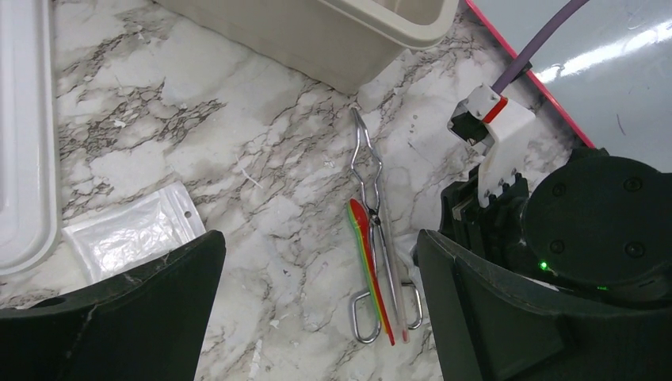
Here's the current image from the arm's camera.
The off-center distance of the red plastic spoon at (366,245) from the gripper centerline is 4 centimeters right.
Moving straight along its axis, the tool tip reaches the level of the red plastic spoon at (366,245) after 10 centimeters.
